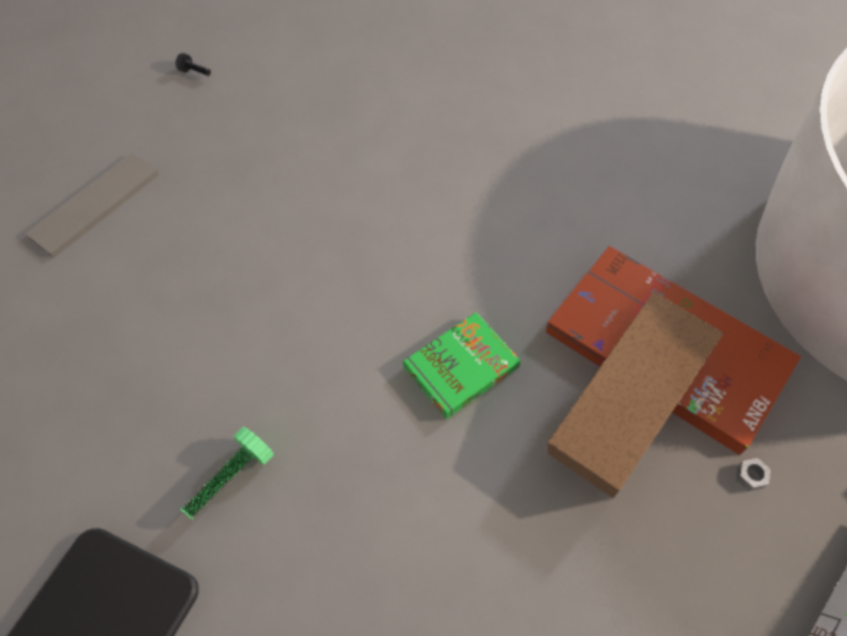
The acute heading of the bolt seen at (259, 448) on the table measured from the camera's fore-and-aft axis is 43°.
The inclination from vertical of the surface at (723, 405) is 90°.
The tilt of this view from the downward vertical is 31°.
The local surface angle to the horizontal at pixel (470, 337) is 0°.
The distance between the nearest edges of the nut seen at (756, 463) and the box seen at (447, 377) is 143 millimeters.
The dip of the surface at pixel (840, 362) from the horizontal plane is 82°.
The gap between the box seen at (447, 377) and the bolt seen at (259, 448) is 94 millimeters.
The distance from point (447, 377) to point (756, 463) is 188 millimeters.
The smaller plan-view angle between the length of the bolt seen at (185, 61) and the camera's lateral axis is 28°.
